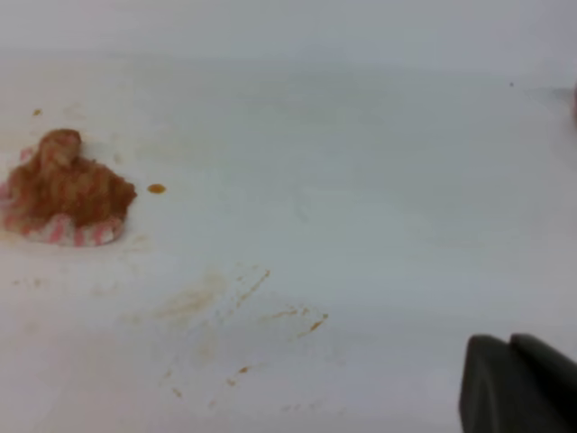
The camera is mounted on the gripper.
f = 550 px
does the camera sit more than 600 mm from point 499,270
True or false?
False.

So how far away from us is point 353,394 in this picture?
Approximately 28 cm.

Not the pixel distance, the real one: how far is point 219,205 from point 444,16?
Approximately 32 cm.

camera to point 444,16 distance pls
Approximately 54 cm.

